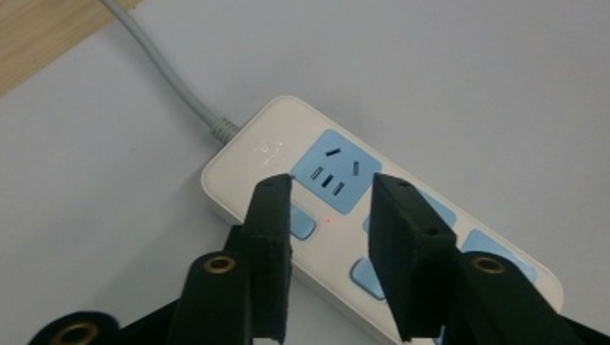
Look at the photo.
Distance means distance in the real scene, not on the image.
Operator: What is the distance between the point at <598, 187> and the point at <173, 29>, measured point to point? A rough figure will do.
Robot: It's about 28 cm.
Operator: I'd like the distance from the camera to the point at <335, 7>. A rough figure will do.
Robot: Close to 26 cm.
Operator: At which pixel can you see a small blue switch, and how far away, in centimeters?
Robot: <303, 224>, 17 cm
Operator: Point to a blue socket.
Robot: <337, 176>
